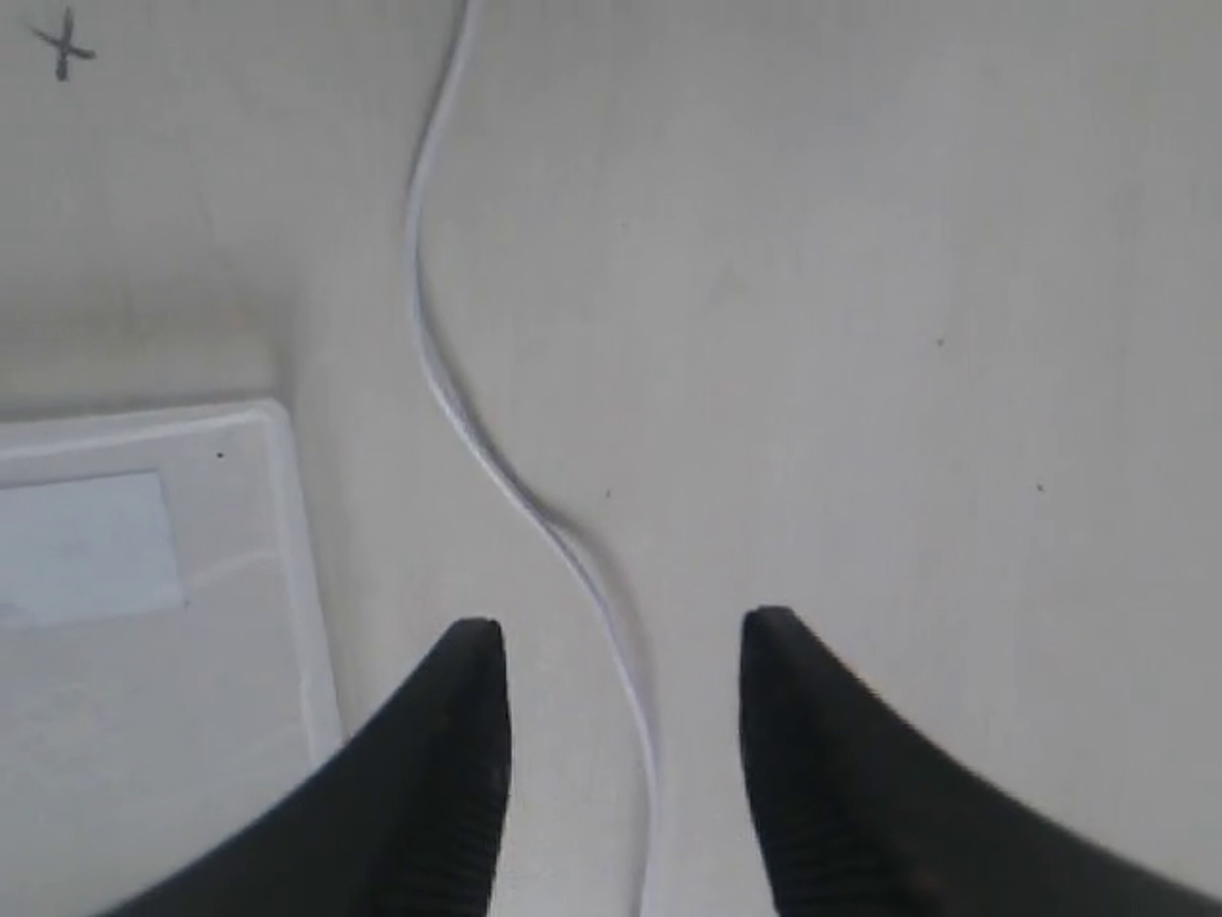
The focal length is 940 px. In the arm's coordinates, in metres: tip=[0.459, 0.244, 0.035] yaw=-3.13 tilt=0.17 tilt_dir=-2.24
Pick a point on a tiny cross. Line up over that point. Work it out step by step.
Tiny cross: at (62, 42)
Spot straight below the gripper: (578, 525)
Gap right in the image ≈ -0.085 m
Gap up in the image ≈ 0.083 m
Image right, in the arm's axes = (cos(yaw), sin(yaw)) = (cos(-3.13), sin(-3.13)) = (-1.000, -0.012)
Image up, in the arm's axes = (-sin(yaw), cos(yaw)) = (0.012, -1.000)
Move = gap right × image right + gap up × image up = -0.085 × (-1.000, -0.012) + 0.083 × (0.012, -1.000) = (0.086, -0.082) m
New position = tip + move = (0.459, 0.244) + (0.086, -0.082) = (0.545, 0.162) m
Distance to move = √(0.086² + (-0.082)²) = 0.119 m
Lined up already (within 0.02 m)? 0.119 ≥ 0.02, so no
